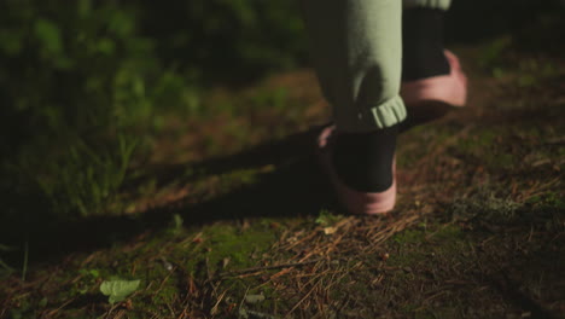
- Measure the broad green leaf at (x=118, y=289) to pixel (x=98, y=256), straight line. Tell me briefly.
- The distance separating the broad green leaf at (x=118, y=289) and pixel (x=98, y=256) is roughly 0.127 metres.
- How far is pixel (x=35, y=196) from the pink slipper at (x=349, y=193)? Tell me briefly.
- A string stretched from pixel (x=35, y=196) to the pink slipper at (x=349, y=193) would measure 0.579 metres.
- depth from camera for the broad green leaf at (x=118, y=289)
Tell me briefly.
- The camera is separated from the broad green leaf at (x=118, y=289) by 0.725 metres.
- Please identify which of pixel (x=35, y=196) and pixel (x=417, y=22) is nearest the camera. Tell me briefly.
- In the depth comparison of pixel (x=35, y=196) and pixel (x=417, y=22), the closer one is pixel (x=417, y=22).
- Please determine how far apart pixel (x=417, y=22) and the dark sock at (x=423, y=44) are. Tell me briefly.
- Straight-line distance, pixel (x=417, y=22) to the dark sock at (x=423, y=44): 0.036 metres.
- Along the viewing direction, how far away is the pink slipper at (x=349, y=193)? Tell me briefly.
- The camera is separated from the pink slipper at (x=349, y=193) by 0.823 metres.
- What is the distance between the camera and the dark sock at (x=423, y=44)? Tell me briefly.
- The dark sock at (x=423, y=44) lies at roughly 0.847 metres from the camera.
